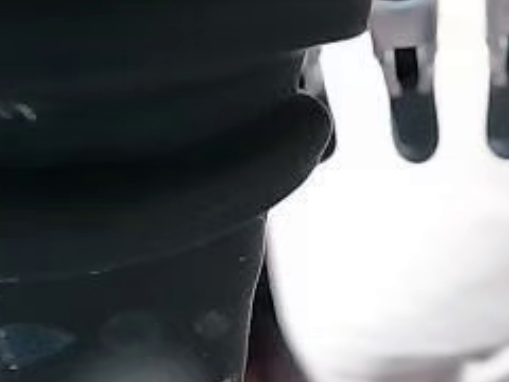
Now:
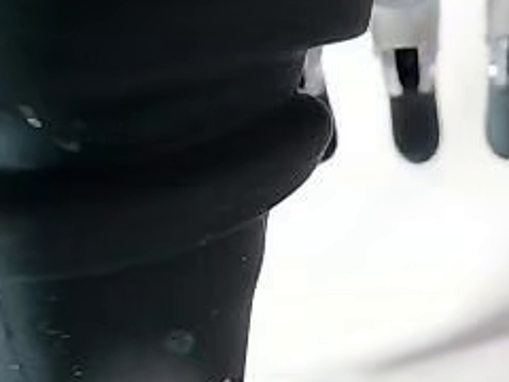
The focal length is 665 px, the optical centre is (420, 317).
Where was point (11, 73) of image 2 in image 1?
on the gripper
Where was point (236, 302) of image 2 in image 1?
on the gripper
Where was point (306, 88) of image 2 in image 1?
on the gripper
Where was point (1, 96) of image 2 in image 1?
on the gripper
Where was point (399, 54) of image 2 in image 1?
on the gripper
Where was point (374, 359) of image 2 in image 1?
out of view
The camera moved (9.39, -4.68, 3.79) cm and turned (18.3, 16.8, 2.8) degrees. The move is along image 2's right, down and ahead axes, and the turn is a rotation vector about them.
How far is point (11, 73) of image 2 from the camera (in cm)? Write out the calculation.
Match in image 1: it moves with the camera, so can't triangulate
Estimated depth: about 4.3 cm
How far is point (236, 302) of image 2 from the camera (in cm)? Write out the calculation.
Match in image 1: it moves with the camera, so can't triangulate
Estimated depth: about 6.7 cm
